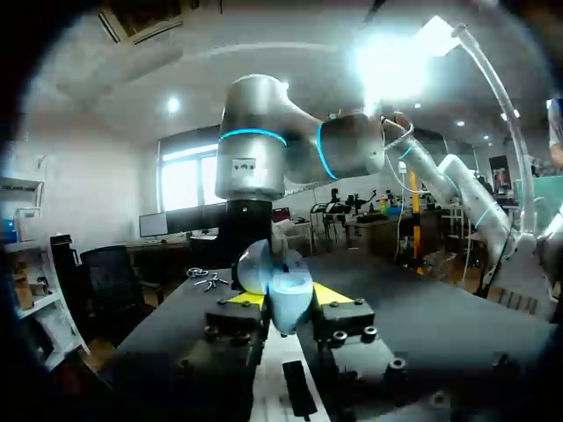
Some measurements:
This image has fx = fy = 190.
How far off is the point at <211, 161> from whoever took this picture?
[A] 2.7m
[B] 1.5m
[A]
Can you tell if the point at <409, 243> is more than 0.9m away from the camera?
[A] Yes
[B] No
[A]
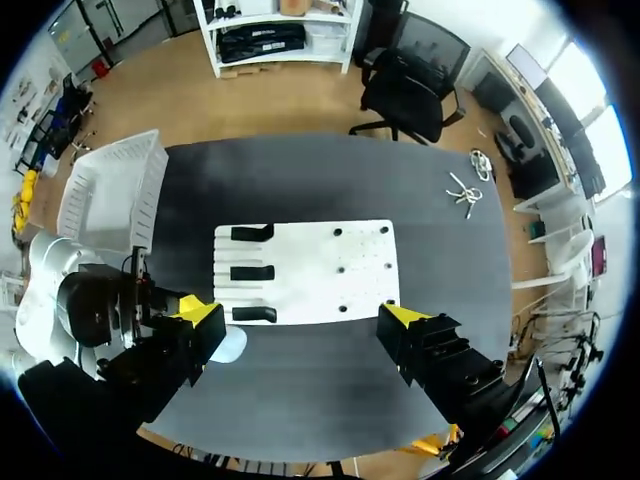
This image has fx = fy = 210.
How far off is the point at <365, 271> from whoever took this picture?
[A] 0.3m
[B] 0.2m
[A]
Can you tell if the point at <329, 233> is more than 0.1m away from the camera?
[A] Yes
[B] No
[A]
